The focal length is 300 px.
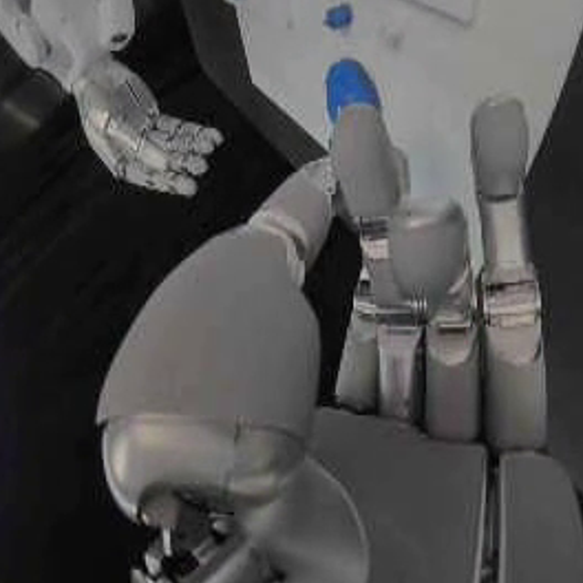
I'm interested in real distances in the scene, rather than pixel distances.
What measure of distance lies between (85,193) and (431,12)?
1.613 m

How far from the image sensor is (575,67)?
0.080 metres

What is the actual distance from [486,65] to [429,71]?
4.0cm

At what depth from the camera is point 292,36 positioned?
242 mm

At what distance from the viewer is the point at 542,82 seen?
0.097m

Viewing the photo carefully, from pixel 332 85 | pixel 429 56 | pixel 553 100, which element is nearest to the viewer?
pixel 553 100

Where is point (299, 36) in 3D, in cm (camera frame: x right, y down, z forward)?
(0.3, -18.6, 23.4)

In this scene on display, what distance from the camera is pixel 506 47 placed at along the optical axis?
0.102 metres

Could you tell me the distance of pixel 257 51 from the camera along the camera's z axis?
31.4cm

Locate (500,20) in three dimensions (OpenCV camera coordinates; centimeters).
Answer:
(10.0, -10.3, 9.6)

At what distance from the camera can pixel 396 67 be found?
0.552 ft

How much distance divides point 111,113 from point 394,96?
0.261 m

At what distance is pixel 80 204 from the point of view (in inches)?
49.07

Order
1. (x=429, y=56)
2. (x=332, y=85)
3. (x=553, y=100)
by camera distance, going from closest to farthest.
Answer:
(x=553, y=100)
(x=429, y=56)
(x=332, y=85)

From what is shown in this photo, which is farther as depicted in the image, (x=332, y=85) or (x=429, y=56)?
(x=332, y=85)

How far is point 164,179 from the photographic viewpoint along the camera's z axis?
1.005ft

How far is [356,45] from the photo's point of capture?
7.32 inches

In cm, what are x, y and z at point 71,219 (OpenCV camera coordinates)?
(-106.2, -23.6, 121.8)

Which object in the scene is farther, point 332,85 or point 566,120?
point 332,85

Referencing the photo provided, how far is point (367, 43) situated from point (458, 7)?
0.080 meters

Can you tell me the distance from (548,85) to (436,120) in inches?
3.17

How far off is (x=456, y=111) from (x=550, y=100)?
6.2 centimetres

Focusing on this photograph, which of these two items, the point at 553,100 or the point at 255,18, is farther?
the point at 255,18
